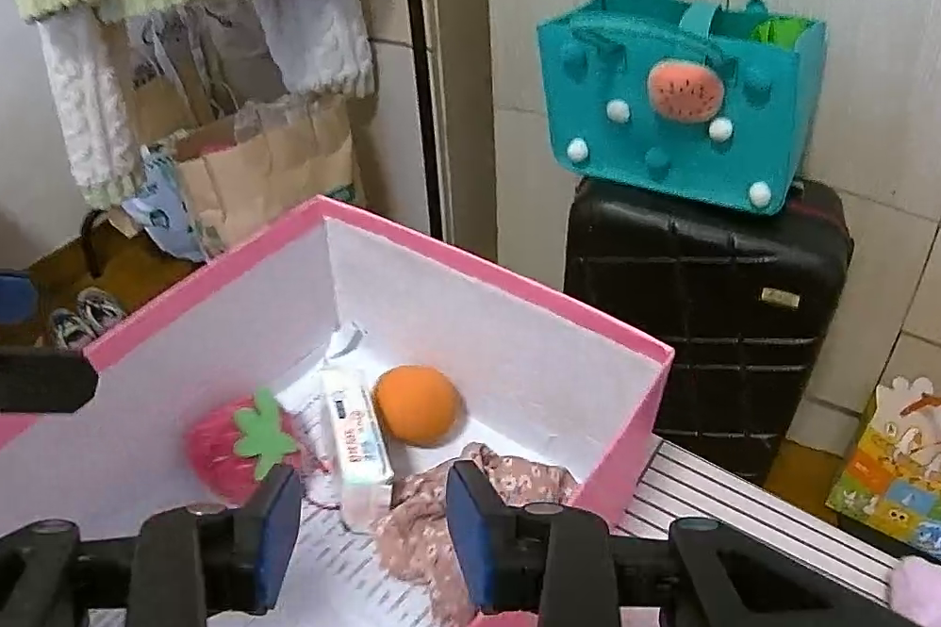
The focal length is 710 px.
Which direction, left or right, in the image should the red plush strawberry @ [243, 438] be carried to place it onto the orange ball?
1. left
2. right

2. right

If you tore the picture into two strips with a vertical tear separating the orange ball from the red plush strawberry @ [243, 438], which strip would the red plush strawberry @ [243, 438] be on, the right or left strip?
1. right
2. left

2. left

